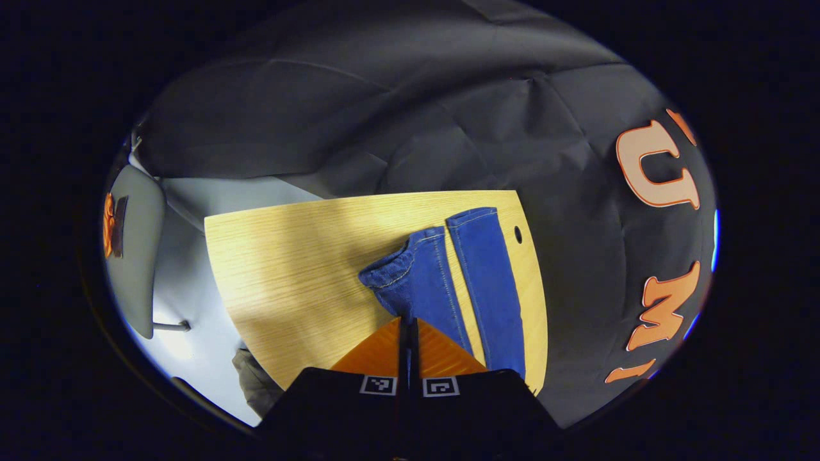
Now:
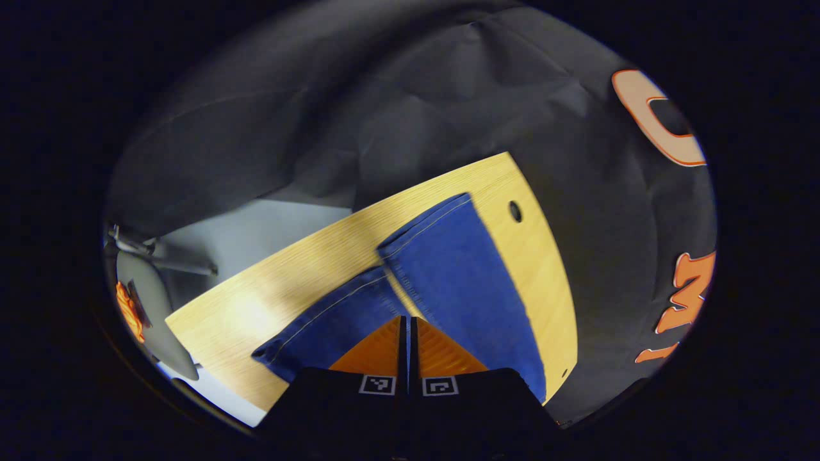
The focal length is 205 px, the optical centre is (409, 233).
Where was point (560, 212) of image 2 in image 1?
[549, 243]
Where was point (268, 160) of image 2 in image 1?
[312, 143]
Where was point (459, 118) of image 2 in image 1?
[488, 156]
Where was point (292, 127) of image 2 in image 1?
[350, 121]
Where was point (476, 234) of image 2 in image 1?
[497, 237]
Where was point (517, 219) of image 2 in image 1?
[519, 241]
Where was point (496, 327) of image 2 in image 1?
[501, 316]
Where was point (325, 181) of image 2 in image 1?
[347, 181]
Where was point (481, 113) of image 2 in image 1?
[506, 156]
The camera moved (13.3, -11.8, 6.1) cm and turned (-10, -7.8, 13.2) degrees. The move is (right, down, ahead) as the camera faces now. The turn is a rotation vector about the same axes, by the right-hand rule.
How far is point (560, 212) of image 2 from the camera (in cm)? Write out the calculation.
In image 1: (549, 243)
Lens distortion: too large to triangulate
Depth by eye ≈ 46.4 cm
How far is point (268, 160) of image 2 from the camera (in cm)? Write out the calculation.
In image 1: (312, 143)
Lens distortion: too large to triangulate
Depth by eye ≈ 57.7 cm
